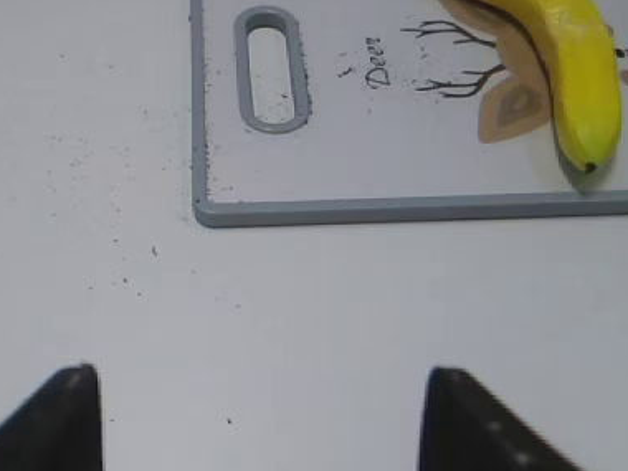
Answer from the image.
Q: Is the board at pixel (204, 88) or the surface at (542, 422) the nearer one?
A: the surface at (542, 422)
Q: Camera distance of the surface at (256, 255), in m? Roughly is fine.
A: 0.41 metres
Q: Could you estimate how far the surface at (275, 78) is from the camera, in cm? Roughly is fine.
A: 48 centimetres
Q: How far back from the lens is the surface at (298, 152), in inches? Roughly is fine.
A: 18 inches
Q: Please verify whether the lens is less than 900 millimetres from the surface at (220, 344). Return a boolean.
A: true
